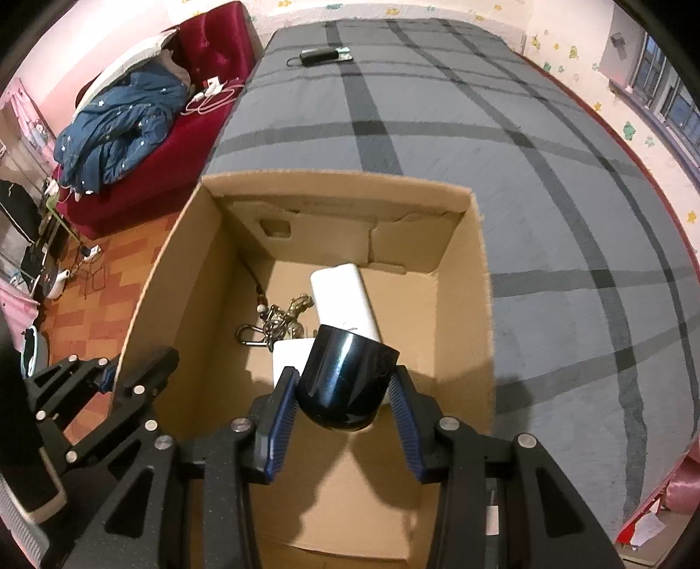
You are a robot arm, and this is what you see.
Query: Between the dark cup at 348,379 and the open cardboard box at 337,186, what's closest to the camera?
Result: The nearer one is the dark cup.
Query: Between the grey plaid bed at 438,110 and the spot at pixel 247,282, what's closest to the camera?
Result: The nearer one is the spot at pixel 247,282.
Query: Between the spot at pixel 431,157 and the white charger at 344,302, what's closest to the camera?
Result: The nearer one is the white charger at 344,302.
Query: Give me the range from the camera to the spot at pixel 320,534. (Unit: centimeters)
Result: The spot at pixel 320,534 sits about 17.0 cm away.
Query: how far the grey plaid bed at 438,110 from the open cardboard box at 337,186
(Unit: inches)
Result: I get 16.7 in.
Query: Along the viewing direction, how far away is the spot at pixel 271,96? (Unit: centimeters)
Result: Approximately 46.0 cm.
